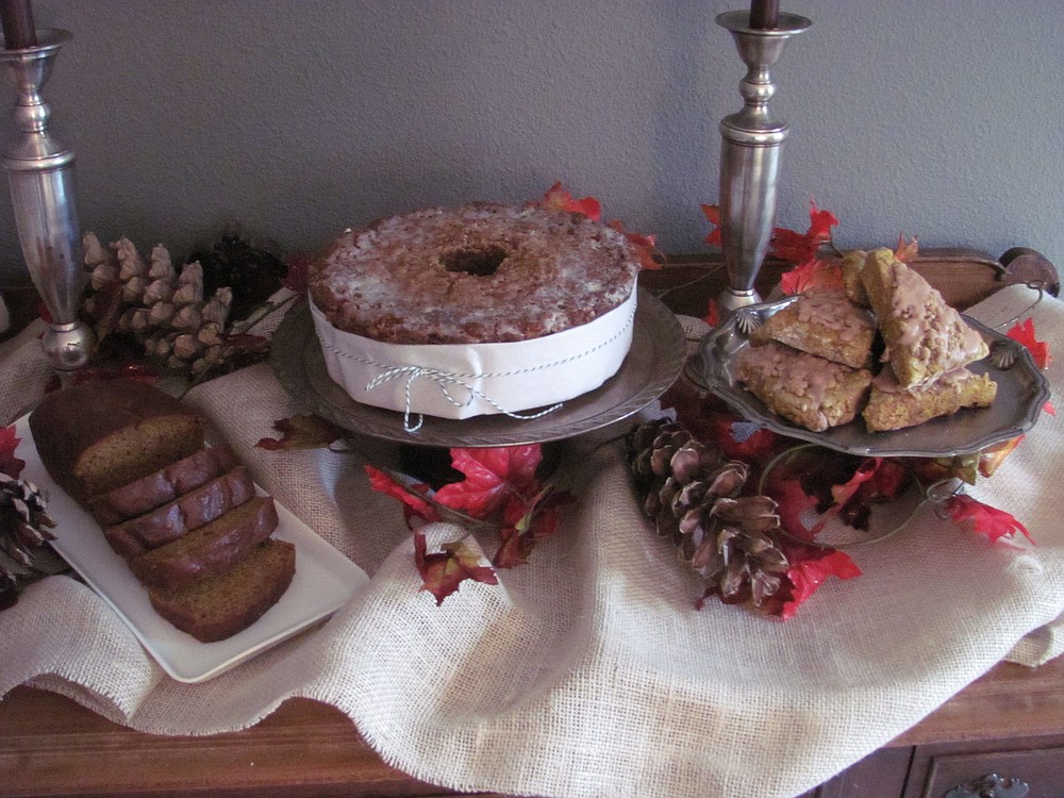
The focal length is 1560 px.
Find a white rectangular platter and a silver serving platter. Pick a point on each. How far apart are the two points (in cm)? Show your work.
White rectangular platter: at (149, 627), depth ≈ 110.9 cm
Silver serving platter: at (487, 430), depth ≈ 114.2 cm
Difference across the image ≈ 27.7 cm
Depth difference = 114.2 − 110.9 = 3.3 cm
Total distance = √(difference across the image² + depth difference²) = √(27.7² + 3.3²) = 27.9 cm
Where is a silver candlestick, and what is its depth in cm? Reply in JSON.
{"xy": [751, 155], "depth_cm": 125.7}
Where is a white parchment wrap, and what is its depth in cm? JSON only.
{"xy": [477, 367], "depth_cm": 111.8}
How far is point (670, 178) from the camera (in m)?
1.418
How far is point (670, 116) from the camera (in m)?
1.383
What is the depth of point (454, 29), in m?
1.335
